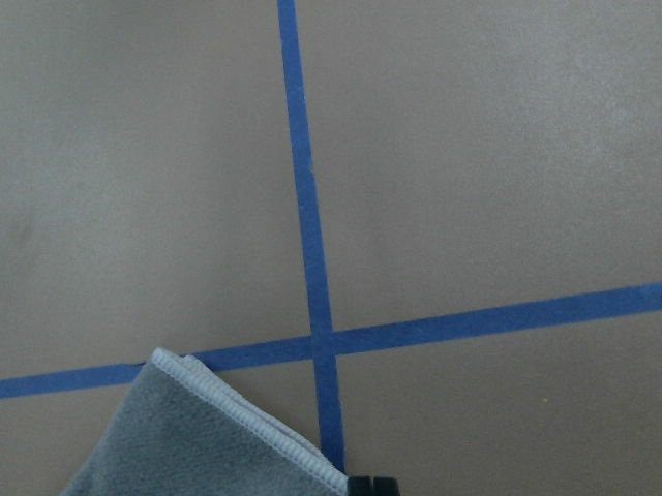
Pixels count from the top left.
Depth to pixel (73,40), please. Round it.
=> The depth is 0.31 metres.
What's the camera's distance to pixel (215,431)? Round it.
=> Looks like 0.19 metres.
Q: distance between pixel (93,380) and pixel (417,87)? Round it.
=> About 0.21 metres.
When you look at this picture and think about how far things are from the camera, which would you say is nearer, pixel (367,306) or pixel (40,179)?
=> Pixel (367,306), it seems.
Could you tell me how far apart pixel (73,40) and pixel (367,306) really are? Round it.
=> My estimate is 0.27 metres.
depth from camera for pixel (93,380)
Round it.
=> Looks like 0.24 metres.
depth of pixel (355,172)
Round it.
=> I'd say 0.22 metres.
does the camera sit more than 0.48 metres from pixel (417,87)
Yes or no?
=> No.
